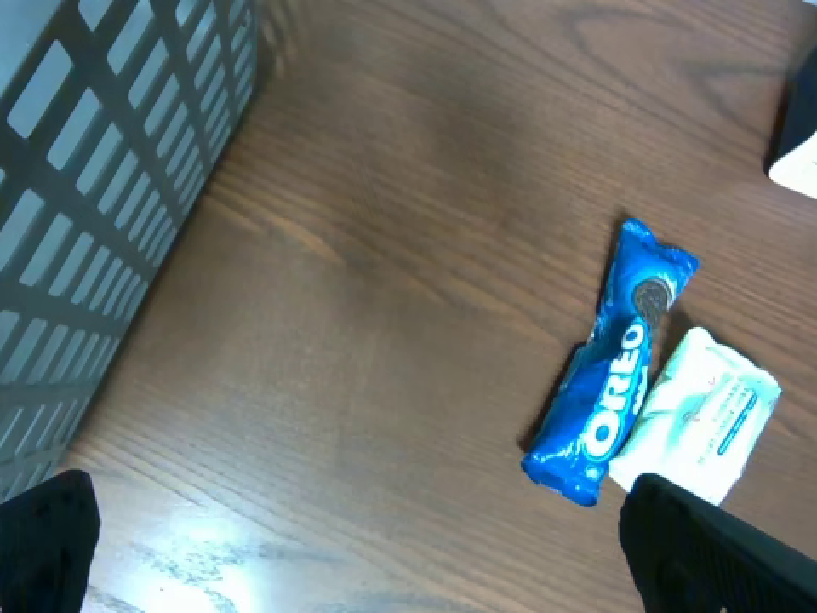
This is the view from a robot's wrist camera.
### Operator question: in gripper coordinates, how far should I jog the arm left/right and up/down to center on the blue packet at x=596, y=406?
15.0 centimeters to the right, then 13.3 centimeters down

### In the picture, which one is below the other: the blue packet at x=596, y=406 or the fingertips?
the fingertips

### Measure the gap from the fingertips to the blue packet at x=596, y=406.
29.1 centimeters

